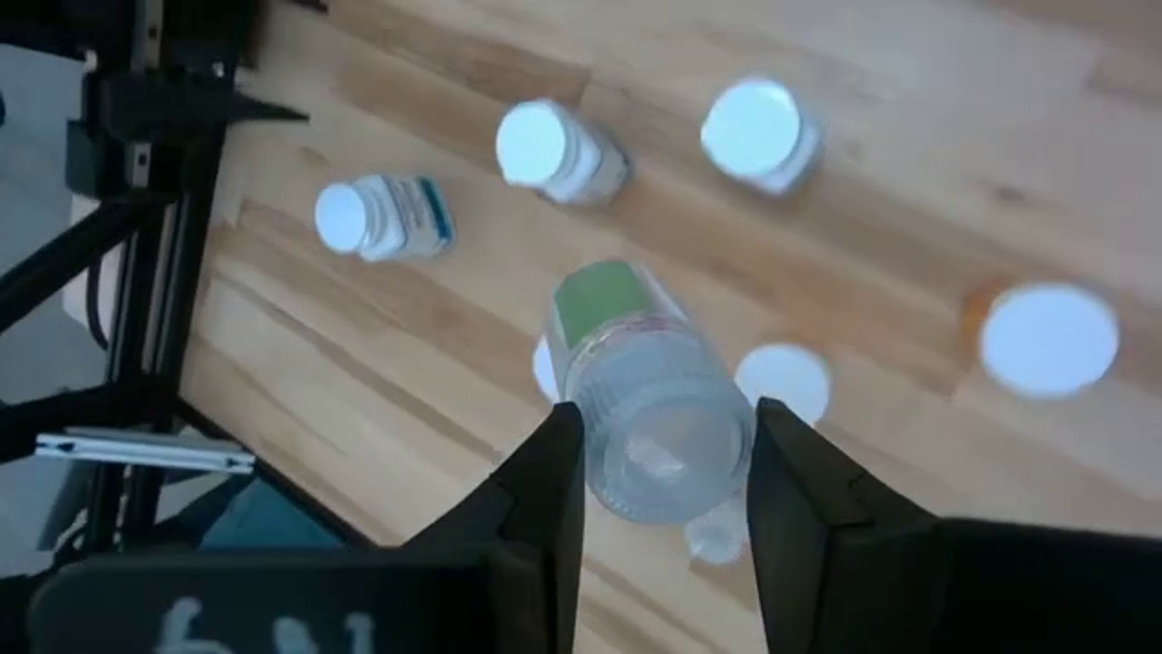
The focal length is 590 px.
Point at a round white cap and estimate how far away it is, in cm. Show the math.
Position in the image: (1050, 324)
Edge pixels: (1048, 284), (1048, 396)
Apparent size = 396 - 284 = 112 px
True size ~ 4.5 cm
Distance = focal length * true size / apparent size = 590 * 4.5 / 112 = 23.7 cm
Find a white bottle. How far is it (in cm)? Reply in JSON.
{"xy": [558, 157], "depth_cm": 28.2}
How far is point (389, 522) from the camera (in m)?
0.482
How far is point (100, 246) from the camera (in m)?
0.438
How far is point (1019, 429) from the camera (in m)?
0.300
